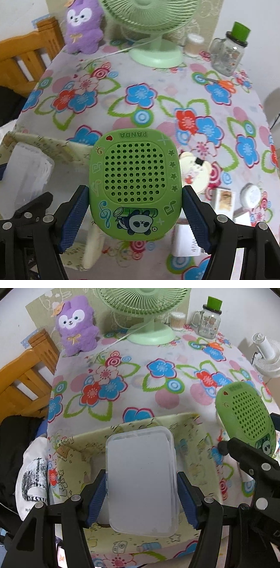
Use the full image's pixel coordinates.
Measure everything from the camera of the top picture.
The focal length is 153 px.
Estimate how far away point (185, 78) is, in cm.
37.2
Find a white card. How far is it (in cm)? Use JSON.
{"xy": [186, 243], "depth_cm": 19.8}
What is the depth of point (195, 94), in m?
0.35
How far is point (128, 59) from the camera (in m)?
0.40
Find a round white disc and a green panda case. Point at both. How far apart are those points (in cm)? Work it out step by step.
Round white disc: at (251, 195), depth ≈ 23.1 cm
Green panda case: at (135, 182), depth ≈ 11.3 cm
Offset in the image plane ≈ 24.2 cm
Depth offset = 23.1 - 11.3 = 11.8 cm
Distance = sqrt(offset in the image plane^2 + depth offset^2) = sqrt(24.2^2 + 11.8^2) = 26.9 cm
